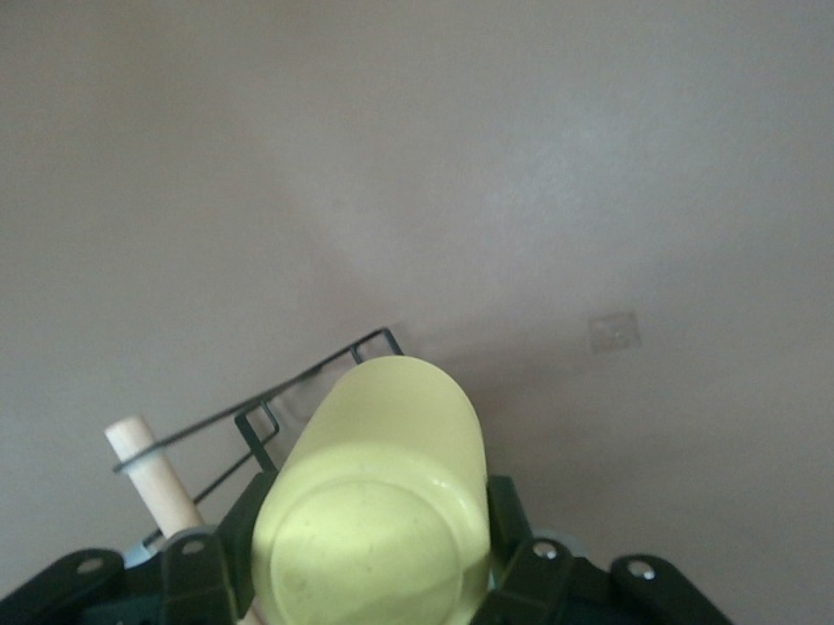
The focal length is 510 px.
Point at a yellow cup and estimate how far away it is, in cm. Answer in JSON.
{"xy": [372, 534], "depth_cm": 11.2}
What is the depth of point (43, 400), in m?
0.402
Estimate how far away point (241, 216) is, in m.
0.359
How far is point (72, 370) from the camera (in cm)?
39.5
